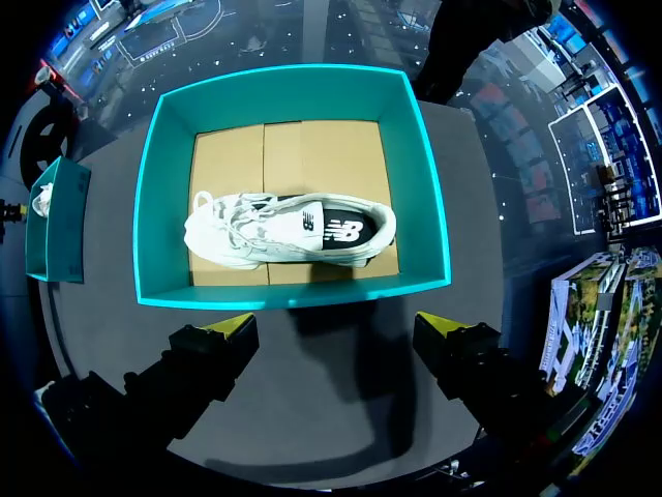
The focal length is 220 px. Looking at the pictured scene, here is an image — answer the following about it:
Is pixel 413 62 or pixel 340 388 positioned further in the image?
pixel 413 62

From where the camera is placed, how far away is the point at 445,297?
36.6 cm

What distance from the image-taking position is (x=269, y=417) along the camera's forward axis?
30.3 centimetres

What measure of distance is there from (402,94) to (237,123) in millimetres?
283

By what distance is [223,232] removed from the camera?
24.6 cm

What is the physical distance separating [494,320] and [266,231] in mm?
501

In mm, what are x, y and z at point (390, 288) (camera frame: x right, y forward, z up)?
(55, 212, -50)

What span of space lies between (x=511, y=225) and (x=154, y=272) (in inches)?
72.74

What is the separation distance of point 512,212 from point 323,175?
1619 millimetres

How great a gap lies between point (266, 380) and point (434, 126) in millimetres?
606

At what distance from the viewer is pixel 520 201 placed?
126.9cm

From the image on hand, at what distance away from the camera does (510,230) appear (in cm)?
123.0

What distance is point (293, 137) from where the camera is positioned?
0.351 m

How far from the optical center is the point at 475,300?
374mm

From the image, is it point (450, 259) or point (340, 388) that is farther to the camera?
point (450, 259)

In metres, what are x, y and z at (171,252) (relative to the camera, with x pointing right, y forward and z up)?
(-0.247, 0.261, -0.020)

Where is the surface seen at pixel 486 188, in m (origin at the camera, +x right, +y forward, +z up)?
(0.343, 0.405, 0.113)

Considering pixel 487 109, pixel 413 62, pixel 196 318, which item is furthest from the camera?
pixel 487 109

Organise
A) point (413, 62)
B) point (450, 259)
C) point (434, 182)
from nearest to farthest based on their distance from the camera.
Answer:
point (434, 182)
point (450, 259)
point (413, 62)

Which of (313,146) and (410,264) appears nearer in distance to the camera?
(410,264)

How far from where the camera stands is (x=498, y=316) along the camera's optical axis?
379 mm

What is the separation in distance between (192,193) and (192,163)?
0.061m

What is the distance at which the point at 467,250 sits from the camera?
38.2 cm
